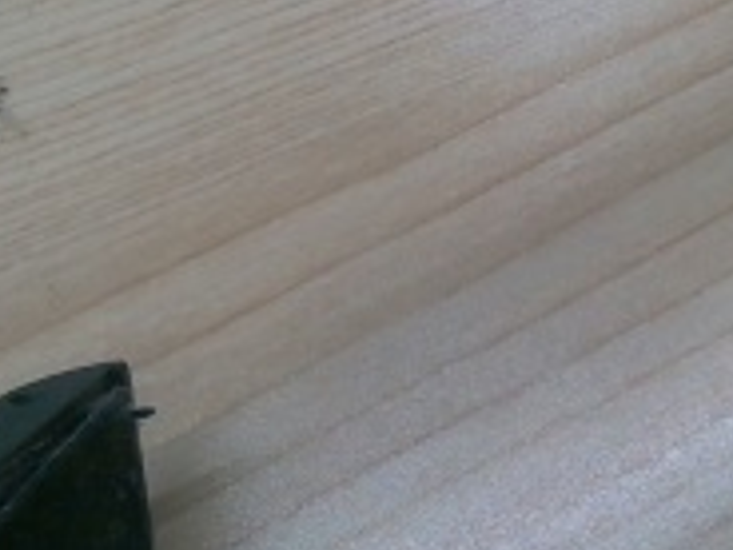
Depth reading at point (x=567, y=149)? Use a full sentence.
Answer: Point (x=567, y=149) appears at a camera distance of 4.7 inches.
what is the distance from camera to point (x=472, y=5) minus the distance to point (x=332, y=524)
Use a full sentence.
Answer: Taking point (x=332, y=524) as the reference, point (x=472, y=5) is farther away by 1.5 inches.
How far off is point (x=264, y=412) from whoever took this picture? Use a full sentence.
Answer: The depth of point (x=264, y=412) is 4.1 inches.
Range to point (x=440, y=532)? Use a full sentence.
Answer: Point (x=440, y=532) appears at a camera distance of 3.7 inches.
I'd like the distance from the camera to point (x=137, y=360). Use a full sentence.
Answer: The range from the camera to point (x=137, y=360) is 4.3 inches.
